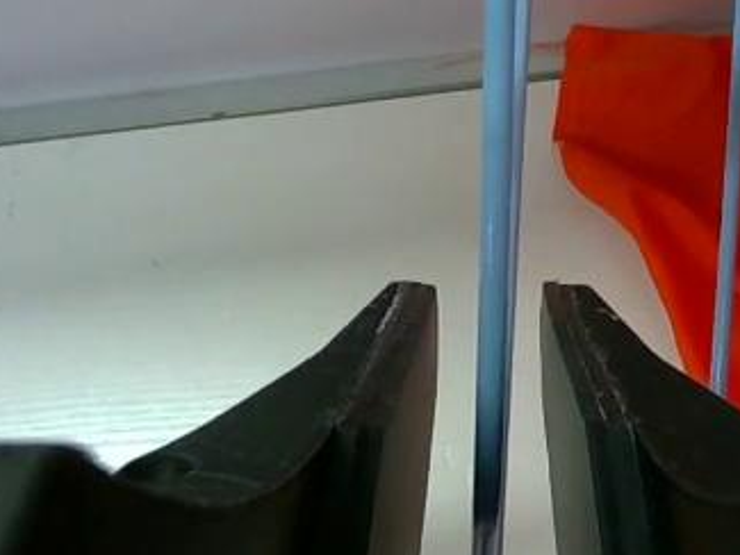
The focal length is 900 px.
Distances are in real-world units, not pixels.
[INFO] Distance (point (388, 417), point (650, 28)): 0.533m
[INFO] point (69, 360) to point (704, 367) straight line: 0.352m
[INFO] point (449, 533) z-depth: 0.475m
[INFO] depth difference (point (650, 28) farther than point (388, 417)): 0.468m
